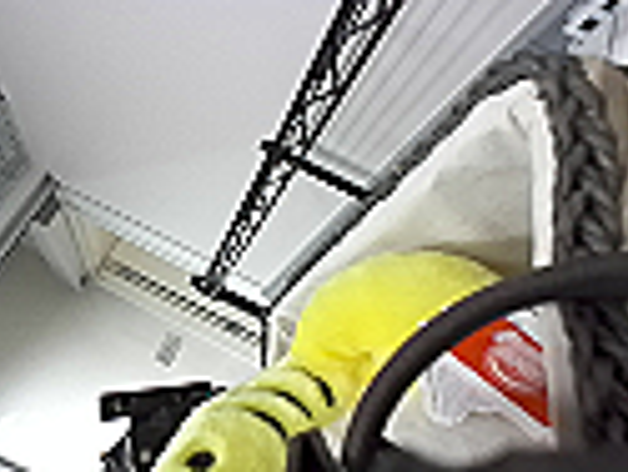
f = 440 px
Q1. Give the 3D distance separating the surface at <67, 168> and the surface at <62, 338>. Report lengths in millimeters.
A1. roughly 1612 mm

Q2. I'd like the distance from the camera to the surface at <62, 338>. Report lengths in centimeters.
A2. roughly 256.1 cm

